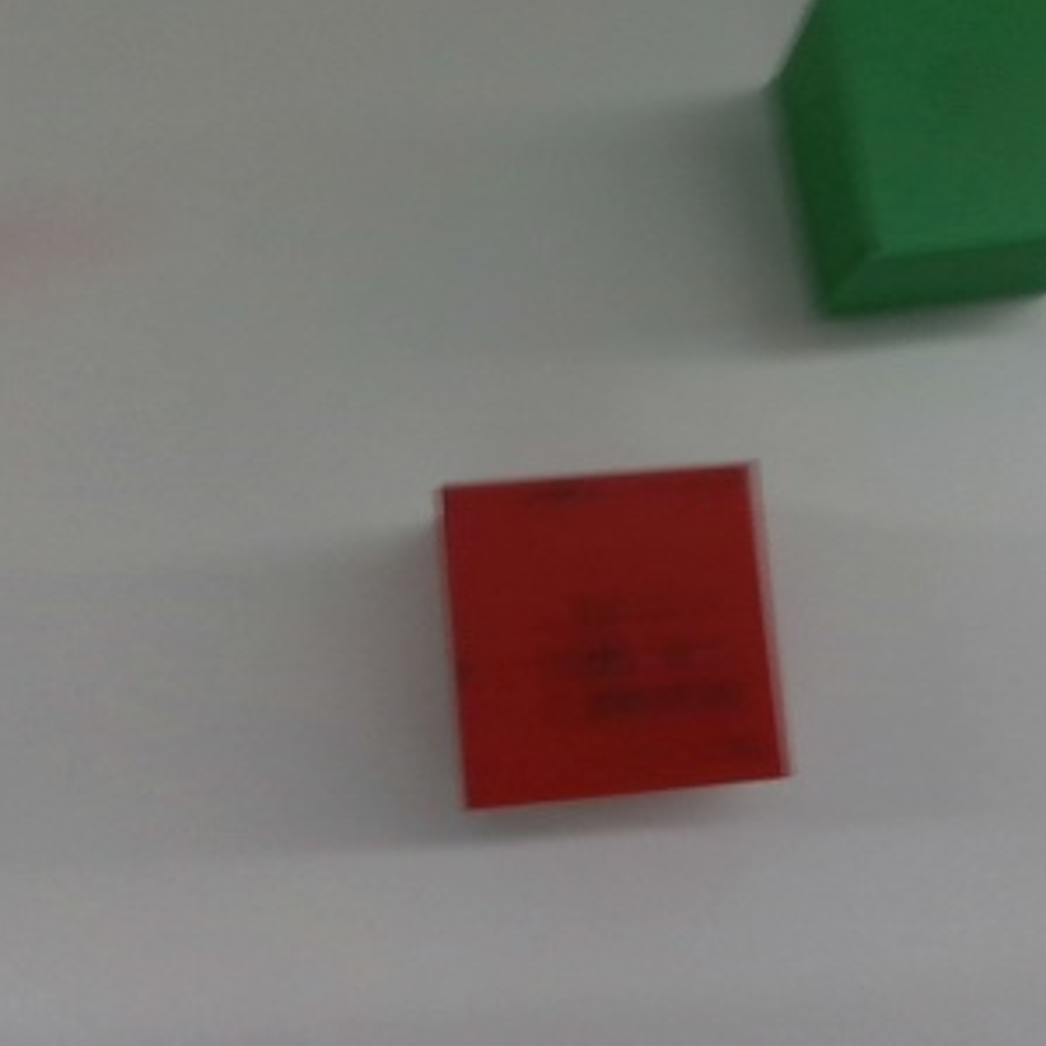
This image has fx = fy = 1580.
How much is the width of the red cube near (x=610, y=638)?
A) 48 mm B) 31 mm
A
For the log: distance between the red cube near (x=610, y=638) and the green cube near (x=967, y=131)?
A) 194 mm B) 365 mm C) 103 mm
C
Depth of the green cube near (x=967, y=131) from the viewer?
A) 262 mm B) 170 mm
A
